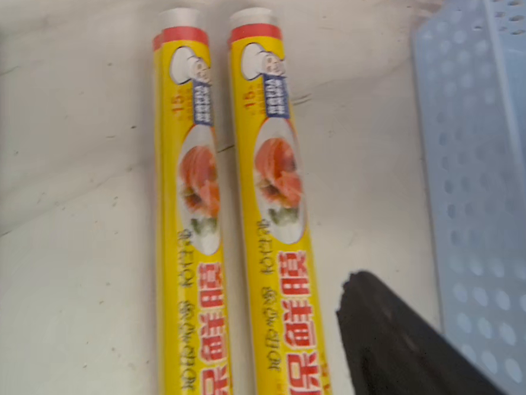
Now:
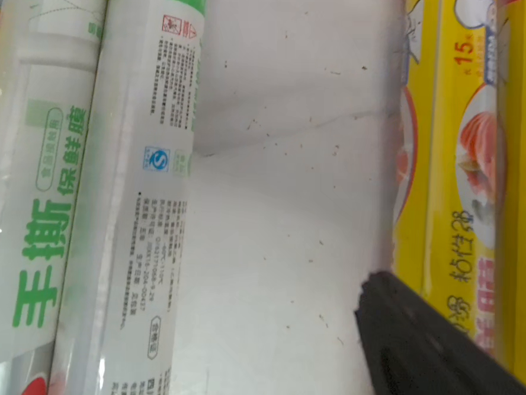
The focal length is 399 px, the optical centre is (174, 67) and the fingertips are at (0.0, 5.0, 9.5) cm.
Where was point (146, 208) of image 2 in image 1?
out of view
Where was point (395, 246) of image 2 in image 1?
[156, 270]
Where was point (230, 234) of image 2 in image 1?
[27, 297]
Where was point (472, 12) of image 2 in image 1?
[181, 71]
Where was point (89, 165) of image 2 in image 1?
out of view
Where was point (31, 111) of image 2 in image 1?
out of view
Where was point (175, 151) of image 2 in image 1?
out of view
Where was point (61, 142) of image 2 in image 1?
out of view
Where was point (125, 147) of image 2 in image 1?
out of view
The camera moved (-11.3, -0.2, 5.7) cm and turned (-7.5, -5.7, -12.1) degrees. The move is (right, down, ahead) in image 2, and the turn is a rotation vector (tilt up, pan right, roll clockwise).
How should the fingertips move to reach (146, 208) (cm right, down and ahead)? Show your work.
Same point in image 1: out of view, so can't triangulate
Estimated depth ≈ 15.9 cm
Right of the camera ≈ -1.1 cm
Down from the camera ≈ 5.2 cm
From the fingertips = (right, down, depth) - fingertips = (-1.1, 5.2, 15.9) - (0.0, 5.0, 9.5) = (-1.1, 0.2, 6.4) cm
Between the fingers? no
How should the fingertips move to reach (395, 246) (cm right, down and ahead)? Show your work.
Same point in image 1: (156, 270)
Lens distortion: small
Corrected for the turn = (156, 270) rotated by (7.5, 5.7, 12.1) degrees = (161, 204)
Disparity in x = 161 - 395 = -234 px
Pixels from centre = 161 - 174 = -13 px
Depth = (focal length × move right - pixels from centre × move ahead) / disparity = (399 × (-11.3) - (-13) × 5.7) / (-234) = (-4508.7 - (-74.1)) / (-234) = -4434.6 / (-234) = 19.0 cm
Right of the camera ≈ 10.6 cm
Down from the camera ≈ 8.0 cm
From the fingertips = (right, down, depth) - fingertips = (10.6, 8.0, 19.0) - (0.0, 5.0, 9.5) = (10.6, 3.0, 9.5) cm
Between the fingers? no
